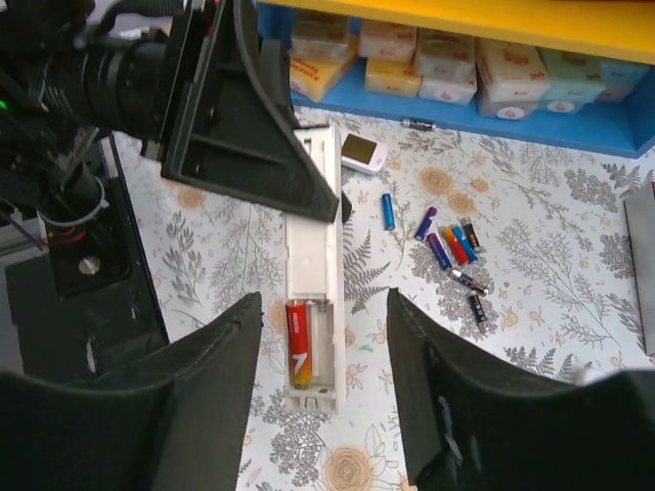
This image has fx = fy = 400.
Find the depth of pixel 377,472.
Roughly 34.1cm from the viewpoint.

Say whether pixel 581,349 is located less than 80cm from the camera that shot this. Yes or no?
Yes

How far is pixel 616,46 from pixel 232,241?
approx 43.3cm

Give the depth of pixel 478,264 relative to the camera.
It's roughly 43.6cm from the lens.

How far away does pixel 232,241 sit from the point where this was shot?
42.5cm or so.

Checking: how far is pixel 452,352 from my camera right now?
Roughly 8.9cm.

